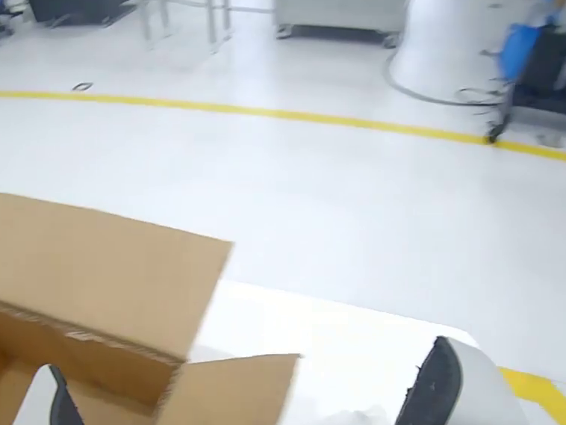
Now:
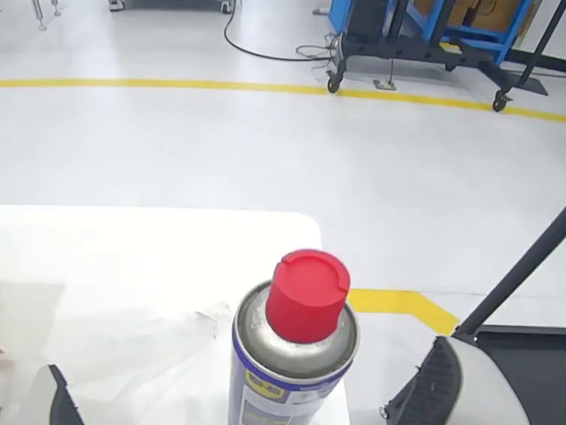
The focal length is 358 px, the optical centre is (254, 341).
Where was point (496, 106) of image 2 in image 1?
out of view
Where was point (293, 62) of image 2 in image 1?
[453, 106]
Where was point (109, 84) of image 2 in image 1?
[269, 114]
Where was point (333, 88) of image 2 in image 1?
[493, 139]
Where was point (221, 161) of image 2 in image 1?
[363, 205]
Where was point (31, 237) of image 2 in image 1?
[232, 316]
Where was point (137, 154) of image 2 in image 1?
[285, 188]
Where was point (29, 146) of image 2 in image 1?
[193, 167]
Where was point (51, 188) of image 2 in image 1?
[206, 210]
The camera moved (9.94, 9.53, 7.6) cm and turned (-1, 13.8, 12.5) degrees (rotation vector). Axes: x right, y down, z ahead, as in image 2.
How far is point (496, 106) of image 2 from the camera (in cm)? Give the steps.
In image 1: out of view, so can't triangulate
Depth: about 191.4 cm
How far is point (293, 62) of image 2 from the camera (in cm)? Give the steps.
In image 1: (453, 106)
Lens distortion: too large to triangulate
Depth: about 206.6 cm
